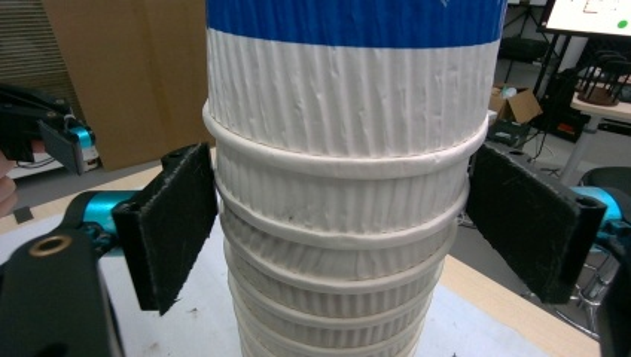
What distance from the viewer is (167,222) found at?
73mm

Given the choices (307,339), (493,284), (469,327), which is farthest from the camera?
(493,284)

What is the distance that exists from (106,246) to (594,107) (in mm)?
1329

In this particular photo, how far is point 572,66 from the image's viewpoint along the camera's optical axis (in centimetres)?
240.9

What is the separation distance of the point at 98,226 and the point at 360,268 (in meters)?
0.06

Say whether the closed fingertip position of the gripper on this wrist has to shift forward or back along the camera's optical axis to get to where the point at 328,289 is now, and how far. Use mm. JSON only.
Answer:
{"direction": "back", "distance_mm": 38}

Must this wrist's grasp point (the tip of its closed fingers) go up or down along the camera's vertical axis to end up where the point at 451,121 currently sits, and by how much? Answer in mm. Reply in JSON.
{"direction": "up", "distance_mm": 18}

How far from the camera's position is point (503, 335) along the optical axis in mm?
346

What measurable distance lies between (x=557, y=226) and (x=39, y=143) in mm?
287

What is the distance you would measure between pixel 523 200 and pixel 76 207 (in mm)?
111

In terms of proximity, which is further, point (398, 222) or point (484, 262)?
point (484, 262)

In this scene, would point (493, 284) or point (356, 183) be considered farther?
point (493, 284)

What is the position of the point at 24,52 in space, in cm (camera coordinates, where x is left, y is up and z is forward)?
(162.7, 70.1, 180.0)

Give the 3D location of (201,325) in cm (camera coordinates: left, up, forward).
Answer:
(12.4, -16.1, 35.1)

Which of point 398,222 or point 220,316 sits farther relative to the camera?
point 220,316

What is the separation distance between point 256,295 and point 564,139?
2.98 m

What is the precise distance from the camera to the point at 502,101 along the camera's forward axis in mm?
2144

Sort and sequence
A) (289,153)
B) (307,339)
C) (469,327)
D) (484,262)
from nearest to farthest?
(289,153) < (307,339) < (469,327) < (484,262)

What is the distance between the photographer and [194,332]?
34.3cm

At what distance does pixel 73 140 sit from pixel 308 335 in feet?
0.62

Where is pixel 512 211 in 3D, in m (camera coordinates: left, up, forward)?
(-0.051, -0.009, 0.084)

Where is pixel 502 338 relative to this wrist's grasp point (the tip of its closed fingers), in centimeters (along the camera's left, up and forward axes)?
(-19.1, -16.5, 23.1)

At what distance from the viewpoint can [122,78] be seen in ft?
5.28

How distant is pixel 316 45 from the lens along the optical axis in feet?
0.17

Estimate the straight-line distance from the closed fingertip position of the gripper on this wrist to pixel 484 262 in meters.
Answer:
1.52

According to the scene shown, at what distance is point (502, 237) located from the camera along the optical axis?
0.289 feet

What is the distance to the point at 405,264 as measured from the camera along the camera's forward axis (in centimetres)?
7.7
